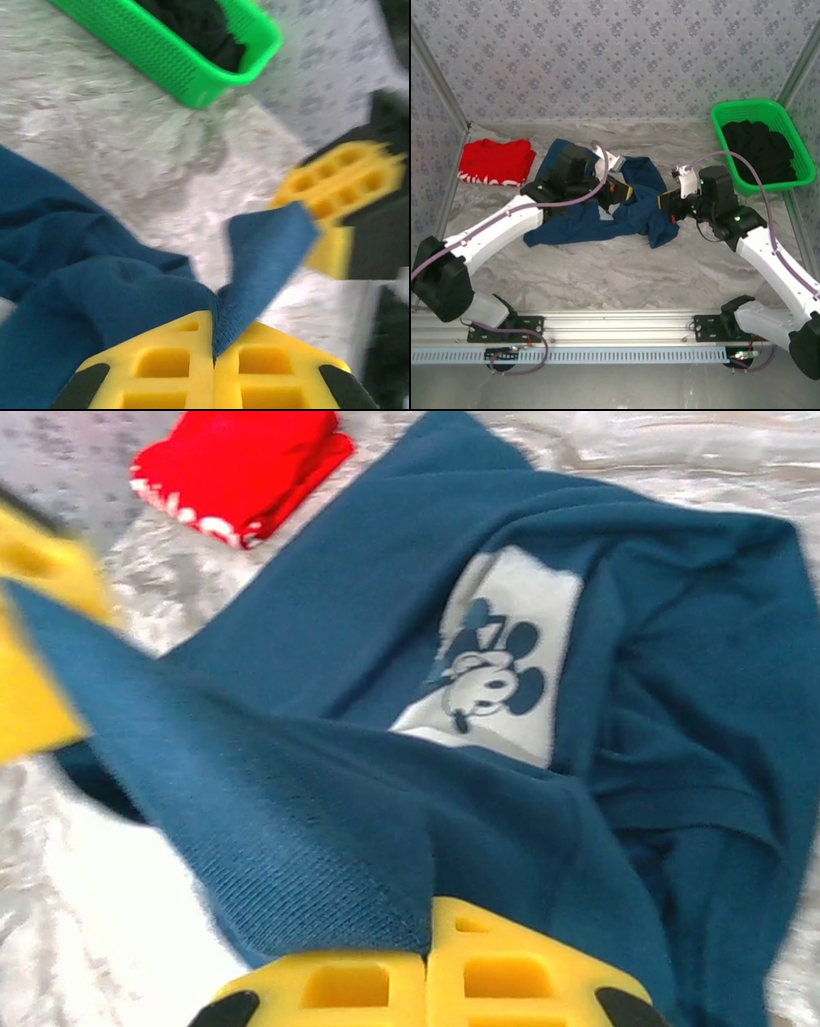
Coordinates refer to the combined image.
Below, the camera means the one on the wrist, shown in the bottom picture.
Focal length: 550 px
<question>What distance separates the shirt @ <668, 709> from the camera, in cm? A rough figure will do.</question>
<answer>30</answer>
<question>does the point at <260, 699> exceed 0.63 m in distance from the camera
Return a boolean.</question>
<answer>false</answer>
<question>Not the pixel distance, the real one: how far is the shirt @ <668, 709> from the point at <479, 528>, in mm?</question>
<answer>176</answer>
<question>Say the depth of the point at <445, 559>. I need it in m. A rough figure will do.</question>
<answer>0.38</answer>
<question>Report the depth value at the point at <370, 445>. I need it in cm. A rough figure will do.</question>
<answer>54</answer>
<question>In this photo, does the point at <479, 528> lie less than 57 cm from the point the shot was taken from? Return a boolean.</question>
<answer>true</answer>
